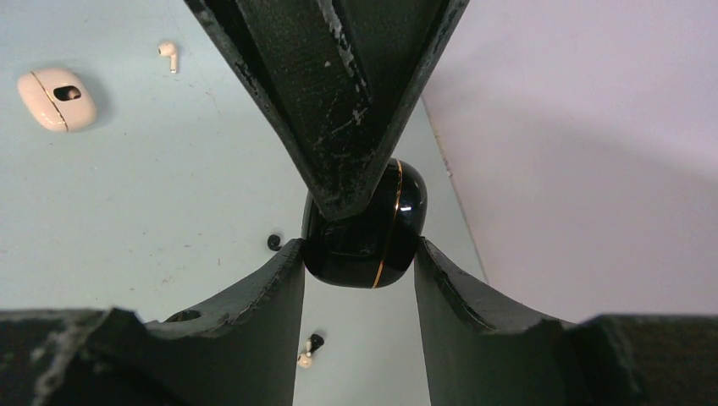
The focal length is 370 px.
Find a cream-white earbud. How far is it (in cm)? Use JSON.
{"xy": [168, 50], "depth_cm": 38.7}
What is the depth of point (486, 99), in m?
0.63
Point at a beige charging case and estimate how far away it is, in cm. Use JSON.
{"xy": [51, 89], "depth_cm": 30.6}
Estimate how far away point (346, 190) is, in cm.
10.0
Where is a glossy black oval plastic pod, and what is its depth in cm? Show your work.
Pixel: (360, 247)
Edge pixels: (304, 216), (421, 228)
Size in the image = sqrt((421 - 304)^2 + (228 - 216)^2) = 118 px
True size: about 4.2 cm
Depth = focal length * true size / size in the image = 370 * 4.2 / 118 = 13.2 cm
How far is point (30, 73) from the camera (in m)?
0.30
